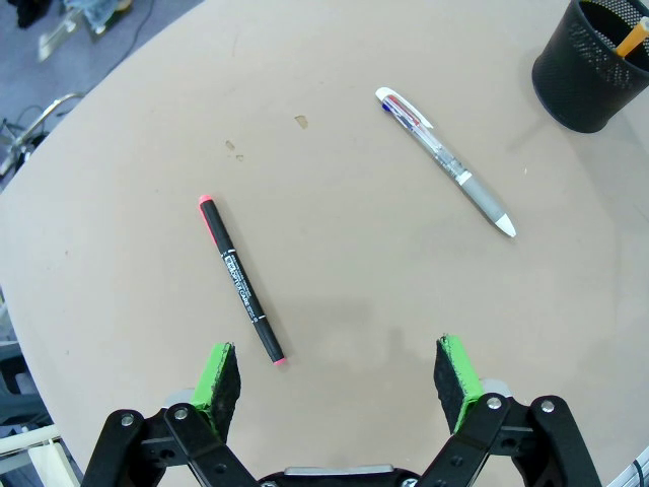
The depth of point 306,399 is 0.241 metres.
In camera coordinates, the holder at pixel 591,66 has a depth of 0.164 metres.
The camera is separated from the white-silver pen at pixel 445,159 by 0.238 metres.
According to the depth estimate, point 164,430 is 0.092 metres from the camera.
